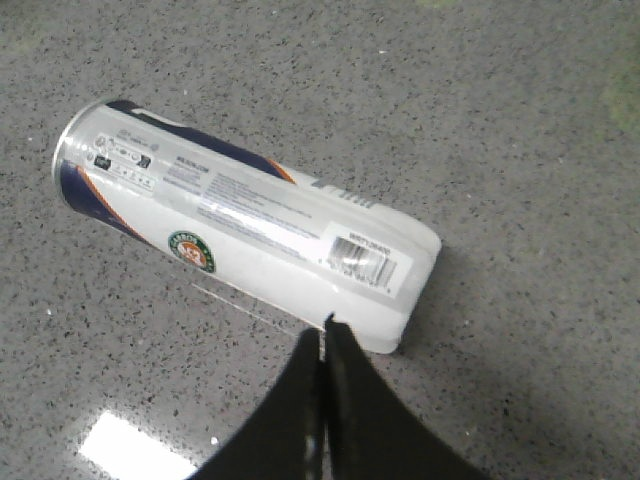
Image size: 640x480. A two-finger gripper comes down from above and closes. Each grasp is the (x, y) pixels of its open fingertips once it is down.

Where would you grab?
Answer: [[199, 293], [279, 160]]

